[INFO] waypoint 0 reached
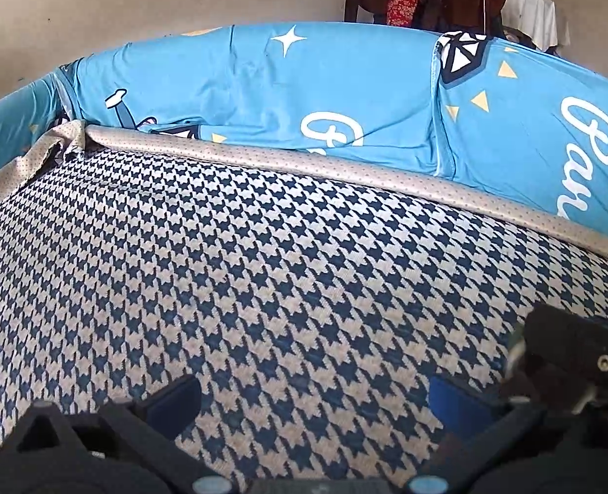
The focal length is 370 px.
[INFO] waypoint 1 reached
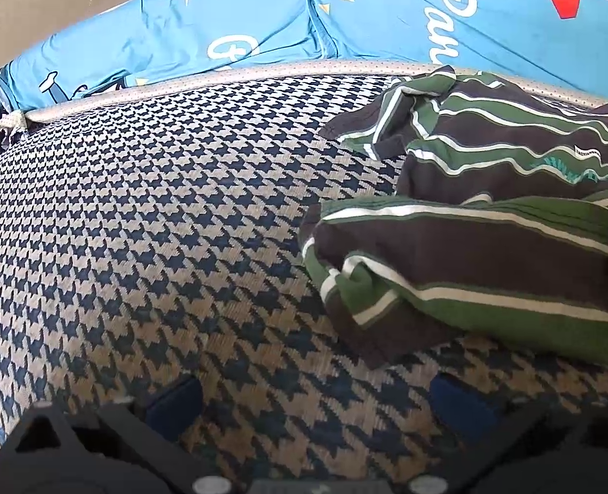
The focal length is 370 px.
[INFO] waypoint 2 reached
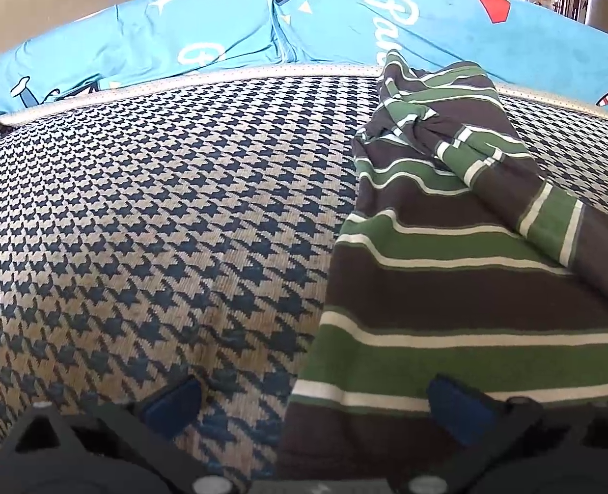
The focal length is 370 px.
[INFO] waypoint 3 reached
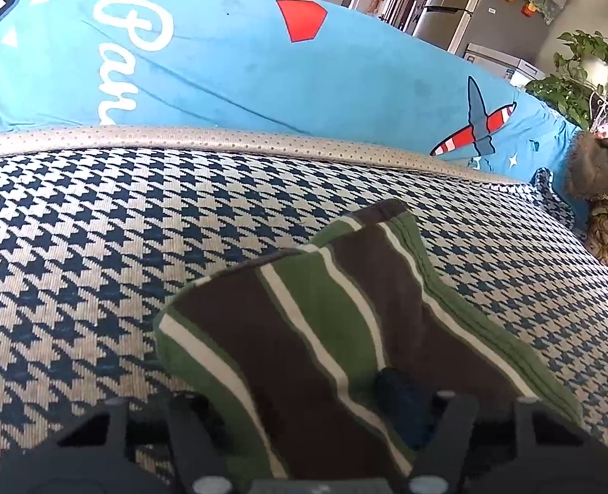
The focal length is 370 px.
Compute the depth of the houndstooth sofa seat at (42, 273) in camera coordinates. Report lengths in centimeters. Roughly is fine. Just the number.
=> 17
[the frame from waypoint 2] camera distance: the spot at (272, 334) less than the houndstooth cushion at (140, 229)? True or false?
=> True
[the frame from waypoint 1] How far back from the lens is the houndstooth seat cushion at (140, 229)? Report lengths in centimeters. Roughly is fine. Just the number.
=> 26
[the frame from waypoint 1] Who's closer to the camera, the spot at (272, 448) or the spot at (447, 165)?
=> spot at (272, 448)
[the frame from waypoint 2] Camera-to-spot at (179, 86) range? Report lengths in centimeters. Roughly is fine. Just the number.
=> 51
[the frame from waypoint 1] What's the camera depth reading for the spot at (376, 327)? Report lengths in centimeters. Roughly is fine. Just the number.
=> 16
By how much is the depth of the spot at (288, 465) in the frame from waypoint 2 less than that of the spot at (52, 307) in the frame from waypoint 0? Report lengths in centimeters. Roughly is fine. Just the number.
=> 4
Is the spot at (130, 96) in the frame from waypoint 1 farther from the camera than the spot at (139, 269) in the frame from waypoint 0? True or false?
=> True
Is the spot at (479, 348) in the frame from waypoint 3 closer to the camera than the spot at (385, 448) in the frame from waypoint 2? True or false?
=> False
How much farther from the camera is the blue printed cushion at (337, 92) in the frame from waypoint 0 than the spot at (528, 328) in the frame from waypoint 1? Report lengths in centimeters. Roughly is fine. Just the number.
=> 8
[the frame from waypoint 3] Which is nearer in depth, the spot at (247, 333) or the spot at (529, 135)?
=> spot at (247, 333)
